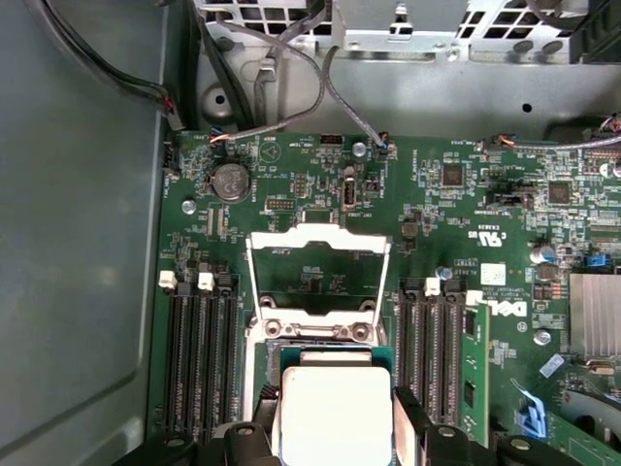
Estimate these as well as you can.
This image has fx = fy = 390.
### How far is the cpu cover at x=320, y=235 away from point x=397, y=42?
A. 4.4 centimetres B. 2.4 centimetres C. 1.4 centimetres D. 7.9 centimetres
D

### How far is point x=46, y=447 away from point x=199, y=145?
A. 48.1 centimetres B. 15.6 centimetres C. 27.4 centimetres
B

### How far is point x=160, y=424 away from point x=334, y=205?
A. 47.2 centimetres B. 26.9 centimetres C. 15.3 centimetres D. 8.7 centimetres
C

